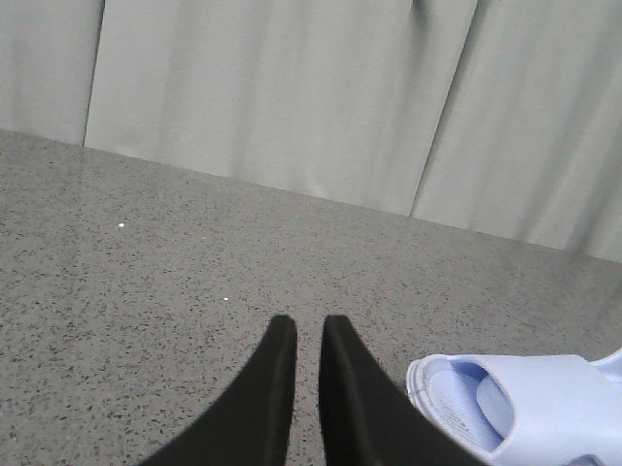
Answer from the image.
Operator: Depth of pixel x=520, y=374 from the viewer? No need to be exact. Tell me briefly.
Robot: 28 centimetres, roughly.
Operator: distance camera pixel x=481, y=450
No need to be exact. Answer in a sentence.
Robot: The camera is 25 centimetres from pixel x=481, y=450.
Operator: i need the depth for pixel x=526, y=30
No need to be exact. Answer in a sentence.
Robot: That's 61 centimetres.
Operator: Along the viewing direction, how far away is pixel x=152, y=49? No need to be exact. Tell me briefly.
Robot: Approximately 55 centimetres.
